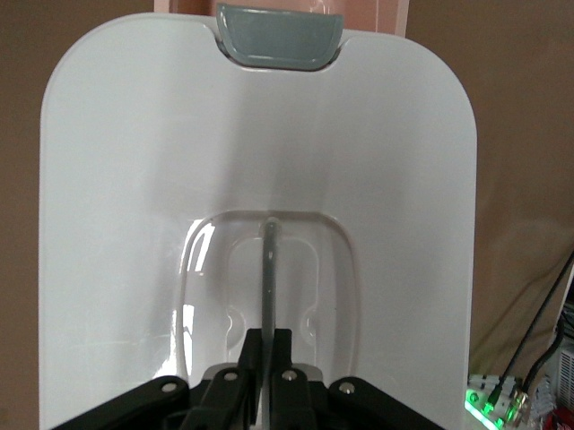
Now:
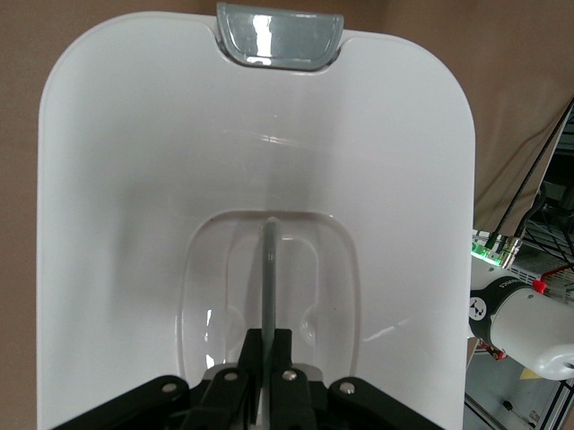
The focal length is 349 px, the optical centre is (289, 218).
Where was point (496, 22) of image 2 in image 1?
[477, 185]
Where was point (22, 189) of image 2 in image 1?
[34, 384]
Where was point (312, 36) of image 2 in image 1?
moved
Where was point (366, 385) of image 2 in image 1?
on the gripper
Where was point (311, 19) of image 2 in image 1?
moved
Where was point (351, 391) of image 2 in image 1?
on the gripper
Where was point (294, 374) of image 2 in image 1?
on the gripper
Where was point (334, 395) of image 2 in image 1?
on the gripper
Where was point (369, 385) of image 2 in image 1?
on the gripper
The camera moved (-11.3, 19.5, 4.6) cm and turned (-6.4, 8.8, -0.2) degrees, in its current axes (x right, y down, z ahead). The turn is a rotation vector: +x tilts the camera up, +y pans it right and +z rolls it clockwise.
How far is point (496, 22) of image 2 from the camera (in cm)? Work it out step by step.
Same point in image 1: (477, 185)
Lens distortion: small
Without the rotation = (477, 185) rotated by (6.4, -8.8, 0.2) degrees = (415, 149)
Disparity in y = 149 − 22 = 127 px
Pixels from centre = 149 − 218 = -69 px
Depth = (focal length × move down − pixels from centre × move ahead) ÷ disparity = (349 × 19.5 − (-69) × 4.6) ÷ 127 = (6805.5 − (-317.4)) ÷ 127 = 7122.9 ÷ 127 = 56.1 cm
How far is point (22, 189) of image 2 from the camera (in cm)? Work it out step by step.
Same point in image 1: (34, 384)
Lens distortion: small
Without the rotation = (34, 384) rotated by (6.4, -8.8, 0.2) degrees = (-44, 356)
Disparity in y = 356 − 189 = 167 px
Pixels from centre = 356 − 218 = 138 px
Depth = (focal length × move down − pixels from centre × move ahead) ÷ disparity = (349 × 19.5 − 138 × 4.6) ÷ 167 = (6805.5 − 634.8) ÷ 167 = 6170.7 ÷ 167 = 37.0 cm
